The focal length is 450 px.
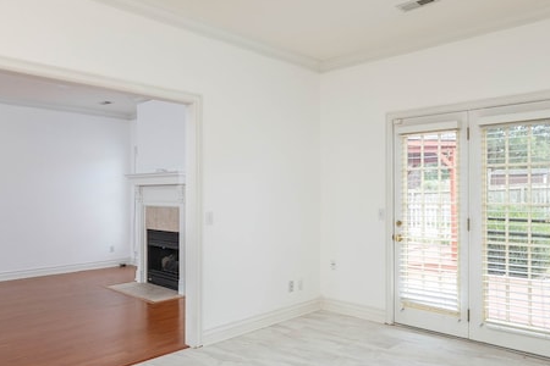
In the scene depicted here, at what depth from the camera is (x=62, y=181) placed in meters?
7.81

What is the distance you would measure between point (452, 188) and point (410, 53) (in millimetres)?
1440

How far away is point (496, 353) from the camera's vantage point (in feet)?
12.1

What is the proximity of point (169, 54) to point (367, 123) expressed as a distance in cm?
215

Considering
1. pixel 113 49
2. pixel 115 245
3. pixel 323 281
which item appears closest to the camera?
pixel 113 49

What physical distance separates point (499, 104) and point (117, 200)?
6.85 m

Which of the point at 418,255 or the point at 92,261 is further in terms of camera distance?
the point at 92,261

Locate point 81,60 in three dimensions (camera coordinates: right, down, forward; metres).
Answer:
(-1.39, -0.89, 3.34)

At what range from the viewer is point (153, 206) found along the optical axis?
712 cm

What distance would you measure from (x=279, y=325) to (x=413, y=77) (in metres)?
2.87

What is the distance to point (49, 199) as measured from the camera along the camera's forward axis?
25.1 feet

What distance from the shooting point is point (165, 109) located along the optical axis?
6911mm

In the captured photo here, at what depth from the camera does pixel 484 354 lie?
3.67 metres

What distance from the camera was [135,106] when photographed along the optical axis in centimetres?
797

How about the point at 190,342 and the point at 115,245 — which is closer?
the point at 190,342

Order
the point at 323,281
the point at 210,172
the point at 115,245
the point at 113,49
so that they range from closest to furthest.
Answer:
1. the point at 113,49
2. the point at 210,172
3. the point at 323,281
4. the point at 115,245

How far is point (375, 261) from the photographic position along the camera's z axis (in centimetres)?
468

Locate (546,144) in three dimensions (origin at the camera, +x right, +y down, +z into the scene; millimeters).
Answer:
(2215, -314, 3529)

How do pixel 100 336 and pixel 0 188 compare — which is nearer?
pixel 100 336

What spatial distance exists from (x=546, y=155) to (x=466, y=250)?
1070 millimetres

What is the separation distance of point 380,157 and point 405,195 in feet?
1.61

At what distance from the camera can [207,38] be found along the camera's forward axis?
4145 mm

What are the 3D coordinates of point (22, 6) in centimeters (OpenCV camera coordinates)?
(-166, -116, 307)
